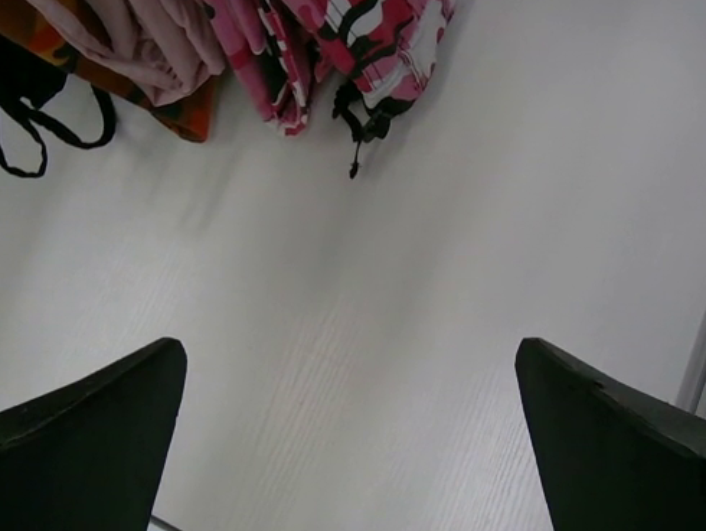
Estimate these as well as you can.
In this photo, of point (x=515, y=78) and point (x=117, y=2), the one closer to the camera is point (x=117, y=2).
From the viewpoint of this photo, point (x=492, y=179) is 44.1 cm away.
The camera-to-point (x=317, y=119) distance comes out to 47.0 cm.
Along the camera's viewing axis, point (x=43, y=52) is 29.6 cm out.
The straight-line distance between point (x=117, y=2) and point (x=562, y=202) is 32.9 cm.
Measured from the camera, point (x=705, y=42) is 43.1 cm away.
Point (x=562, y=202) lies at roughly 43.1 cm from the camera.
